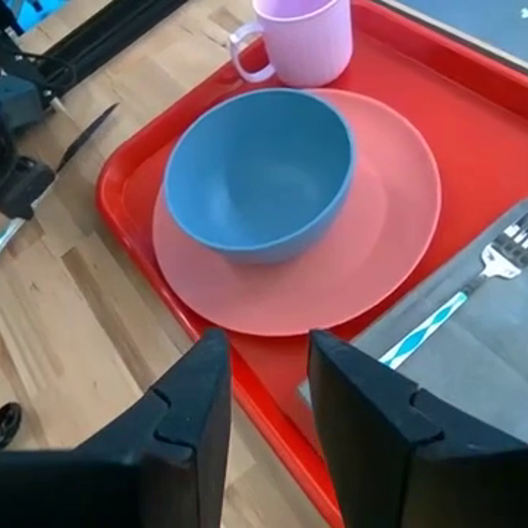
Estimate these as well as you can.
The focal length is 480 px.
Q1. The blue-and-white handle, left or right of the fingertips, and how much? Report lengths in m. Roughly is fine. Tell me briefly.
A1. 0.11 meters right, approximately.

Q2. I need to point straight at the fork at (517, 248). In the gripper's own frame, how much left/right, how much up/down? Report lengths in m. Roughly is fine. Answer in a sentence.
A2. The gripper should go 0.20 meters right and 0.05 meters down.

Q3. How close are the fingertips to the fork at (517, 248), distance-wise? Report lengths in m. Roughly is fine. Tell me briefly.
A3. About 0.31 meters straight-line.

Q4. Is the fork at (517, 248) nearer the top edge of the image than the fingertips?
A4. Yes.

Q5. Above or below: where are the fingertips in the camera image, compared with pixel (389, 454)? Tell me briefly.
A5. The fingertips appear above pixel (389, 454) in the camera image.

